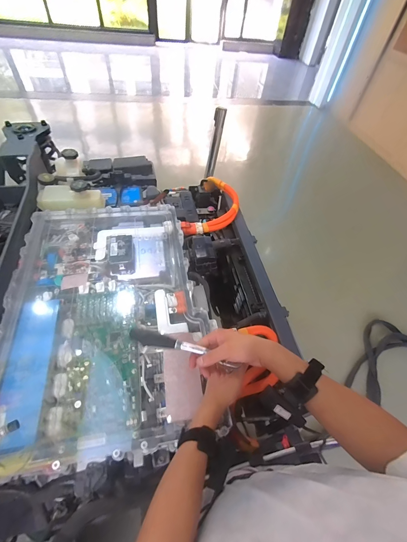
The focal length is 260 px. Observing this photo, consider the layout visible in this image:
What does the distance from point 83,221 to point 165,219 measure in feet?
0.842

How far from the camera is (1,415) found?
0.488 m

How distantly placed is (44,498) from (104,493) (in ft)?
0.352

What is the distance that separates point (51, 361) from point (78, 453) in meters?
0.197

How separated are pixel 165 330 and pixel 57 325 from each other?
0.836ft

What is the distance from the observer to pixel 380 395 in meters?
1.444

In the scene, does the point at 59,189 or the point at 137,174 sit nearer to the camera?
the point at 59,189

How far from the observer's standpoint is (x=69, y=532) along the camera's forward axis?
360 mm

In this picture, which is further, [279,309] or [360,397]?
[279,309]

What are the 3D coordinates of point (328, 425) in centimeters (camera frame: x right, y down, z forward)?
(17.7, 21.8, 36.6)

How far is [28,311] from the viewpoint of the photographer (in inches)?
24.06

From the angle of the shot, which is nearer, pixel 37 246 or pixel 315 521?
pixel 315 521

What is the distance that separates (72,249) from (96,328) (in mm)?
267

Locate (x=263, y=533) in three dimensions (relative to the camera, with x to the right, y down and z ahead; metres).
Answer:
(0.056, 0.244, 0.241)

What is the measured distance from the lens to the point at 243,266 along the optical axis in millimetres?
894

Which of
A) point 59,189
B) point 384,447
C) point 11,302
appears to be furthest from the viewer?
point 59,189

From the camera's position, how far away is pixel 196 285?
74.2cm

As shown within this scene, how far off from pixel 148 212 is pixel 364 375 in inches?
60.82

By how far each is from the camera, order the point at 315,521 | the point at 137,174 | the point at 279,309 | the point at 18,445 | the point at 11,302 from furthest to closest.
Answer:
the point at 137,174 > the point at 279,309 > the point at 11,302 > the point at 18,445 > the point at 315,521

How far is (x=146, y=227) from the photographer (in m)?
0.842

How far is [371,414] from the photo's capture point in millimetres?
349

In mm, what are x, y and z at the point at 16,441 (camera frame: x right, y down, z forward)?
(-331, 302, 459)

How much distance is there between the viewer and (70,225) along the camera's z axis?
80.5cm
